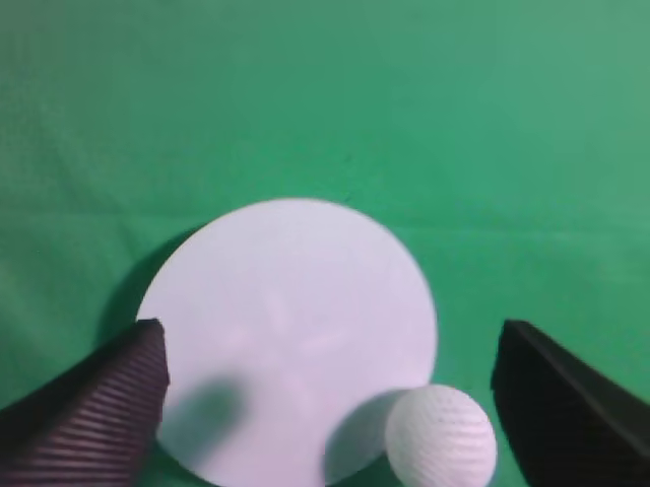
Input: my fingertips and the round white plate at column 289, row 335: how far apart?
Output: 8.0 cm
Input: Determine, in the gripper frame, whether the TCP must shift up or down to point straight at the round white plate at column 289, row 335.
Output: down
